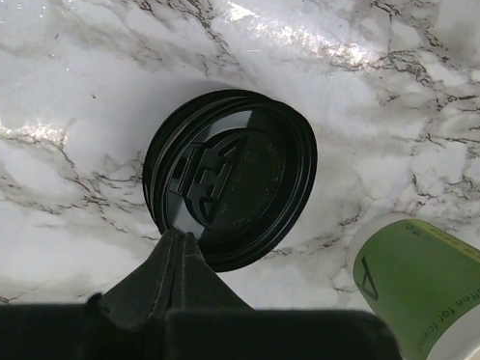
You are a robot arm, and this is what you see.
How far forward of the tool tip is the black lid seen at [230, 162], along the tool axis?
~5.1 cm.

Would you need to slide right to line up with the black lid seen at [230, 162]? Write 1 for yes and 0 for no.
1

